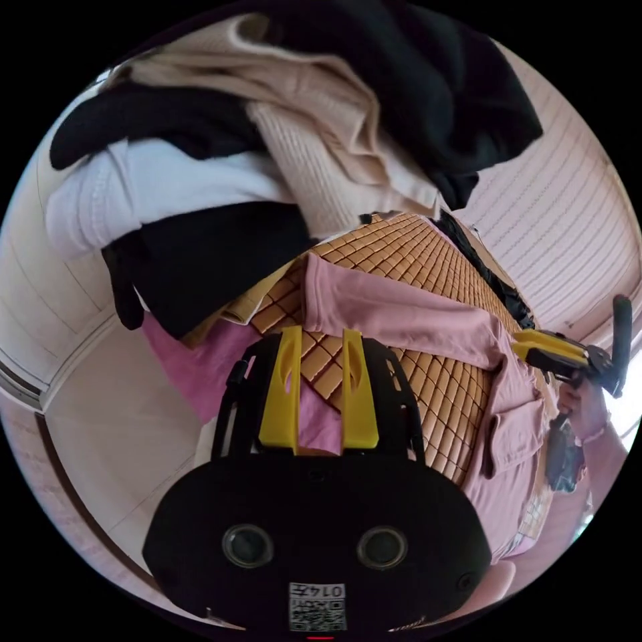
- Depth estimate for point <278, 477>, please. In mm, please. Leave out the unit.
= 44
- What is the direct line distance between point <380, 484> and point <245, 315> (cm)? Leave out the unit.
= 21.1
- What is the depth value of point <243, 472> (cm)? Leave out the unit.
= 4.4
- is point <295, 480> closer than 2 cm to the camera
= No.
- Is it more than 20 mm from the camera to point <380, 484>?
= Yes.
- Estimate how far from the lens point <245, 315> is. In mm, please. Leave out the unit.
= 212
